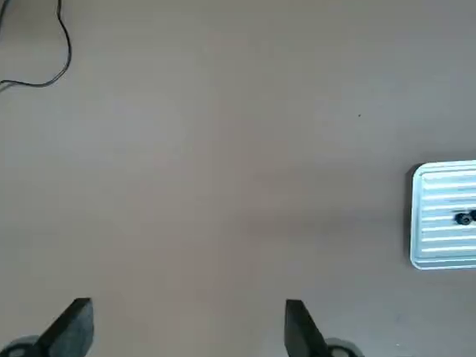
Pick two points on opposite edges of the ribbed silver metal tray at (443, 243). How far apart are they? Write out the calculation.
Real size ~ 19.6 cm
Edges: (443, 162), (443, 268)
Apparent size = 268 - 162 = 106 px
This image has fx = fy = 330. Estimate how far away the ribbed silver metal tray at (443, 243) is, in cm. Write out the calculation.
Depth = focal length * real size / apparent size = 330 * 19.6 / 106 = 61.0 cm
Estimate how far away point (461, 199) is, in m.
0.591
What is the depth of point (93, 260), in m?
0.631
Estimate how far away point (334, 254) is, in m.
0.616
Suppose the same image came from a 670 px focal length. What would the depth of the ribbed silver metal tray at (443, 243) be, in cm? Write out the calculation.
Depth = focal length * real size / apparent size = 670 * 19.6 / 106 = 123.9 cm
